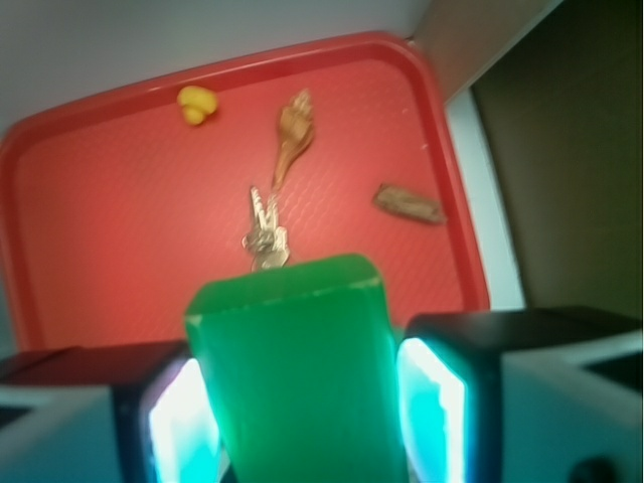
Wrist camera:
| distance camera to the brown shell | 11.0 inches. |
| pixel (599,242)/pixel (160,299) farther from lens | Pixel (160,299). |
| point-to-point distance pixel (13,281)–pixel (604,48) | 19.3 inches. |
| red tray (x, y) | (101,282) |
